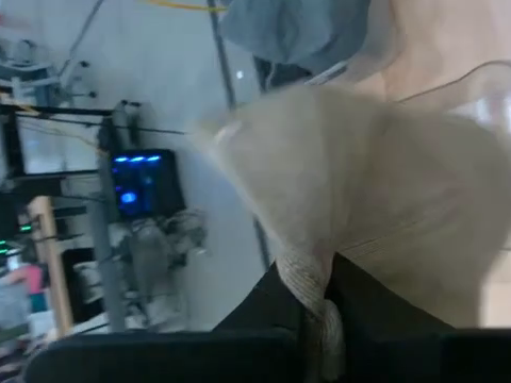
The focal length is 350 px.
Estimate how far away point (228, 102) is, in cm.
202.3
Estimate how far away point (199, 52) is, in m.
2.180
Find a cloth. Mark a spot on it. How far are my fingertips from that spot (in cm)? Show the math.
Where the fingertips would meet: at (304, 255), depth ≈ 11.0 cm
Cloth: at (306, 33), depth ≈ 42.0 cm
Ahead = object depth − fingertip depth = 42.0 − 11.0 = 31.0 cm
Right of the fingertips ≈ 3.1 cm
Down from the fingertips ≈ -21.7 cm
Straight-line distance = √(ahead² + right² + down²) = √(31.0² + 3.1² + (-21.7)²) = 38.0 cm
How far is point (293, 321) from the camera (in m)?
0.061
